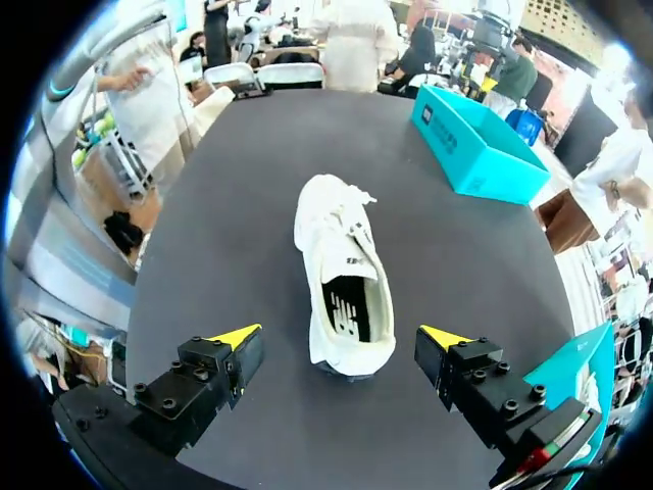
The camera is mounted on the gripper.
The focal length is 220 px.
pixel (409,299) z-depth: 29.4 centimetres
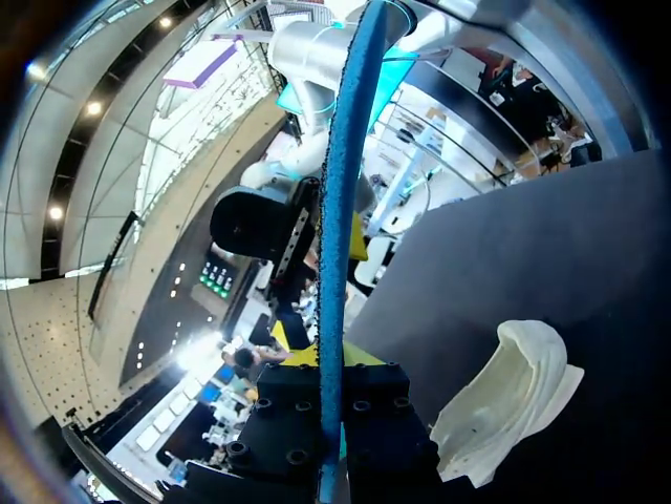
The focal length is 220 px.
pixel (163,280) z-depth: 509.3 centimetres
